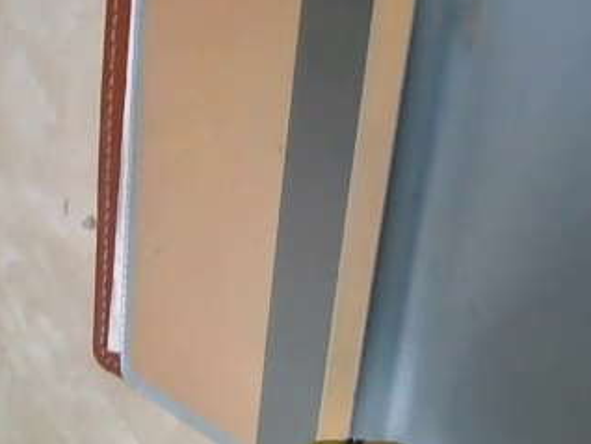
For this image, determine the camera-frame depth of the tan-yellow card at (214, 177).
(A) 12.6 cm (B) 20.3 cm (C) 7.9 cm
A
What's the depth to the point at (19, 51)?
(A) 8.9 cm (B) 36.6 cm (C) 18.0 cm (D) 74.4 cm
C
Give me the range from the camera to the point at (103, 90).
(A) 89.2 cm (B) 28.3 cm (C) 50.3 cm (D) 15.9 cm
D
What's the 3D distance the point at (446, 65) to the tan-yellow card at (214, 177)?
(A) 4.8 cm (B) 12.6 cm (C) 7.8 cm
A
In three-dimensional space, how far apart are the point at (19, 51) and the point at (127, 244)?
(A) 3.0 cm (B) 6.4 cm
B
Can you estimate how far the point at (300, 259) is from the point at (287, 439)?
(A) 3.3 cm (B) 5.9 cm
A
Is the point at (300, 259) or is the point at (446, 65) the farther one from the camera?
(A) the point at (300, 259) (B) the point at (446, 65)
A
